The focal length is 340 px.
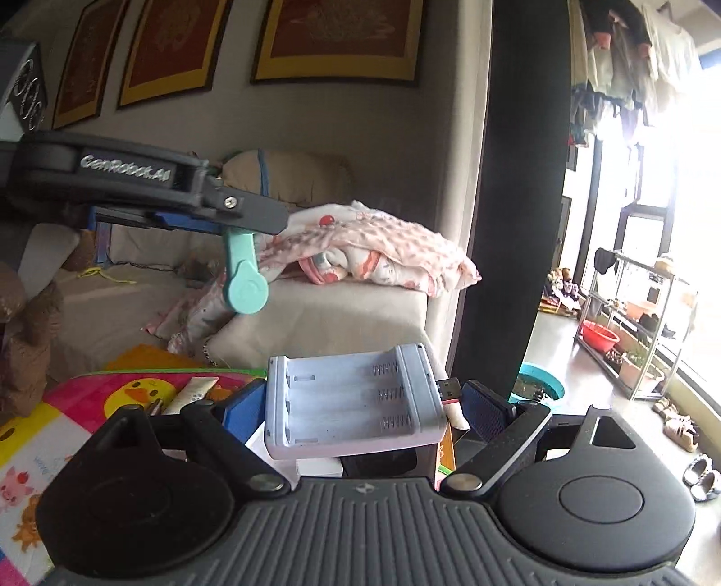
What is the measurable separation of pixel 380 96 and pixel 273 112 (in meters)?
0.44

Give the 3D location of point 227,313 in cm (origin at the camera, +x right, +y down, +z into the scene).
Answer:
(-23.5, 1.5, 54.1)

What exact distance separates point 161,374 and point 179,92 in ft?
4.87

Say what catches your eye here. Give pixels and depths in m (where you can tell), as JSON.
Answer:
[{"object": "beige sofa", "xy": [316, 325], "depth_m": 0.464}, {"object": "pink dotted blanket", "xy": [374, 257], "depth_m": 0.490}, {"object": "balcony rack", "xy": [631, 325]}, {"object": "white tube", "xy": [192, 395]}, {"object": "dark pillar", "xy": [523, 180], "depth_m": 0.840}, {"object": "colourful play mat", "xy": [68, 406]}]

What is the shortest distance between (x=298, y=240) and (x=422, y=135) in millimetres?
871

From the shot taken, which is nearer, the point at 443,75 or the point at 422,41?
the point at 443,75

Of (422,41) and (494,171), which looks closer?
(494,171)

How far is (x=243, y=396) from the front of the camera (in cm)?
11.1

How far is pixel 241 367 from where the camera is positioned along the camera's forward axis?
19.26 inches

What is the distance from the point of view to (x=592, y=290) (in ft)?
7.25

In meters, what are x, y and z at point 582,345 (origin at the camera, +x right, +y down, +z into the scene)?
(1.680, 0.321, 2.195)

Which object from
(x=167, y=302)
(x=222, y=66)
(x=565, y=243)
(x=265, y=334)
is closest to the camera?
(x=265, y=334)

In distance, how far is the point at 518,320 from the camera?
97.7cm

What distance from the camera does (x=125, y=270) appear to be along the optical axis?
3.524ft

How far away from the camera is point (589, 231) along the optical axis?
296.4 centimetres

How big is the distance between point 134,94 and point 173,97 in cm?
32.9

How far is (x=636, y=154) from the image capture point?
171.8 cm

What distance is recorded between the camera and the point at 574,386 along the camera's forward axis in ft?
5.31
